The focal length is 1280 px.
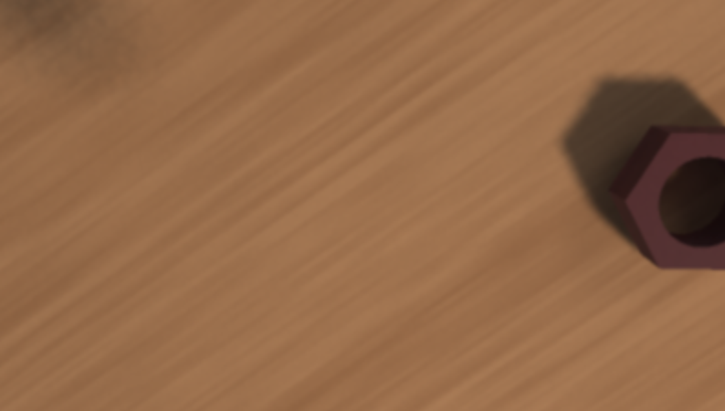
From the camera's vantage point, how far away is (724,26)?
7.49 inches

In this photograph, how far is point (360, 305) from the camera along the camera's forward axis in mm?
194

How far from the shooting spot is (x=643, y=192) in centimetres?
18.3

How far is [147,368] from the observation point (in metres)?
0.194

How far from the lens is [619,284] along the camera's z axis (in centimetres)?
19.6
